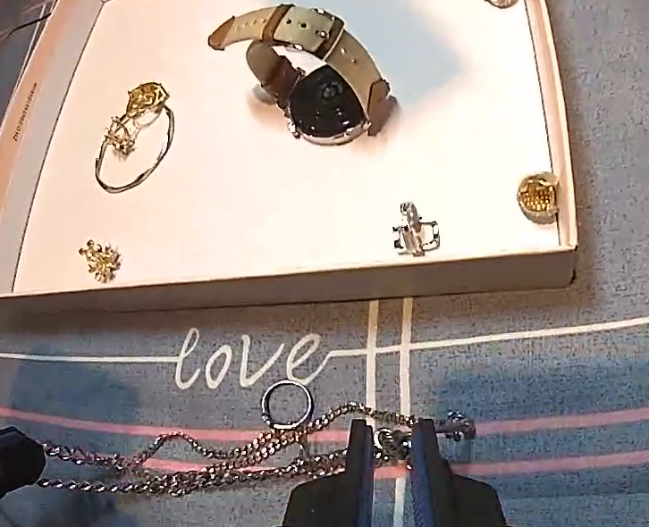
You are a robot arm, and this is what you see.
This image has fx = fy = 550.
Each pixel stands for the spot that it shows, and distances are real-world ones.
Straight-line distance, the point at 537,275 to the point at 425,49: 0.120 metres.
The segment joining the point at 500,163 and the point at 565,313 has a length of 0.063 metres.
Measured from the camera, the closer of the point at 196,301 and the point at 110,152 is the point at 196,301.
The camera sees the point at 281,109 at a depth of 0.237 metres.
The point at 110,152 lies at a distance from the point at 281,109 of about 0.110 metres.
Behind the point at 500,163, at a greater camera distance, sits the point at 425,49, by 0.030 metres.
